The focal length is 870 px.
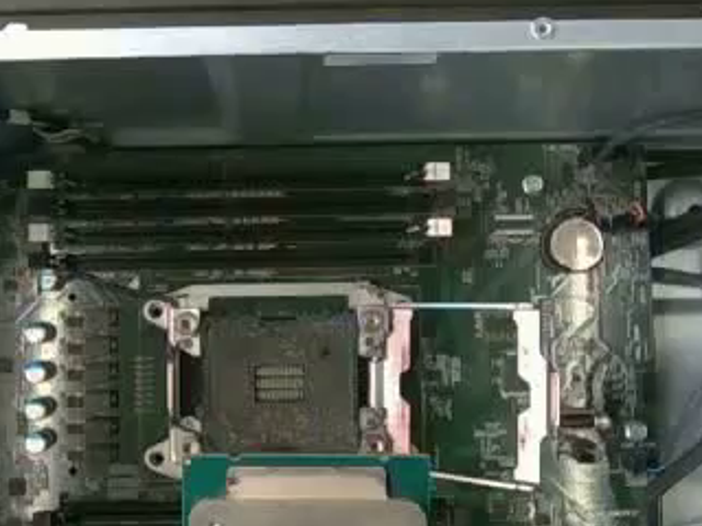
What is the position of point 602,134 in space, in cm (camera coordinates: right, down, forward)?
(9.4, -4.9, 33.9)

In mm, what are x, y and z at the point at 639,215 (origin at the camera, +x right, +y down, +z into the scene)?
(107, -18, 337)

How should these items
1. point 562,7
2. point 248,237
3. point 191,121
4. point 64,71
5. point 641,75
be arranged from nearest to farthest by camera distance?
point 562,7, point 64,71, point 641,75, point 191,121, point 248,237

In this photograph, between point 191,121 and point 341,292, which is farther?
point 341,292

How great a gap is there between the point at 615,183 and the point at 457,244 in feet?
0.21

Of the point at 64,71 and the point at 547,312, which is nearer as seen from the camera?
the point at 64,71

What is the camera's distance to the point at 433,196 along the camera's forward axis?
1.070ft

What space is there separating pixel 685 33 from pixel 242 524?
0.14 m

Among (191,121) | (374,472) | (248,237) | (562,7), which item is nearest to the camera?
(374,472)

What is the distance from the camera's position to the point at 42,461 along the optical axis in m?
0.32

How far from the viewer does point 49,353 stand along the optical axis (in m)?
0.32

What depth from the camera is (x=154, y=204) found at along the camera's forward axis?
1.080 feet

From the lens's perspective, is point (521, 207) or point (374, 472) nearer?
point (374, 472)

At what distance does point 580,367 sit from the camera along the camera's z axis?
34.2cm

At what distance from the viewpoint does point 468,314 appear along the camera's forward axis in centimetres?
33.9

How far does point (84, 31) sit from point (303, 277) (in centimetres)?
16.4

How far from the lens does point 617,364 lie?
13.52 inches

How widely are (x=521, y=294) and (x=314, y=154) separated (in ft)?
0.31

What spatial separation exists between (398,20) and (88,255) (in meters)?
0.18

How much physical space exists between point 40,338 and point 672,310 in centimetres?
24.7

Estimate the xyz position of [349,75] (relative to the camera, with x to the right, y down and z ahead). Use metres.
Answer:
(-0.001, -0.053, 0.247)

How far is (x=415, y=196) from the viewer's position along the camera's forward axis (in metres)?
0.33

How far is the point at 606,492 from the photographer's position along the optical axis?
1.118 ft
